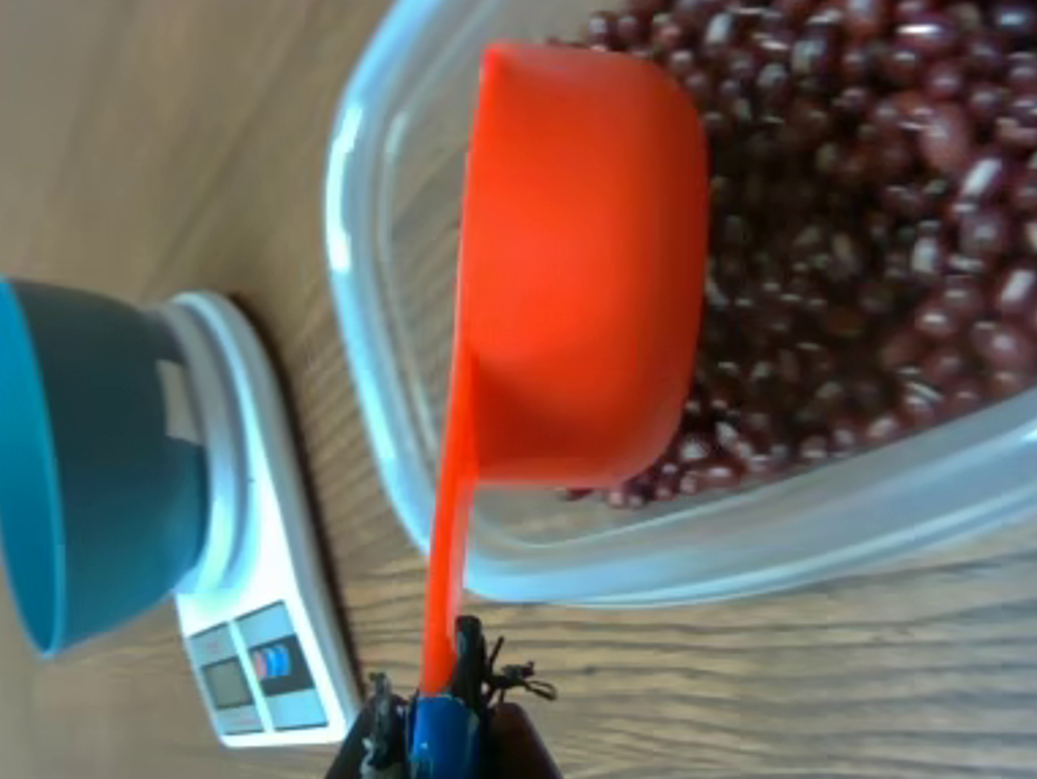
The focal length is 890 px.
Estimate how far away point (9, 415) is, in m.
0.45
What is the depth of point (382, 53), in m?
0.17
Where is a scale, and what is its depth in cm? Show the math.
Pixel: (257, 616)
Endpoints: (175, 297), (291, 745)
Size in pixels = sqrt((291 - 175)^2 + (745 - 297)^2) = 463 px
True size ≈ 21.0 cm
Distance from the camera = focal length * true size / size in pixels = 890 * 21.0 / 463 = 40.4 cm
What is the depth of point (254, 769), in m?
0.47
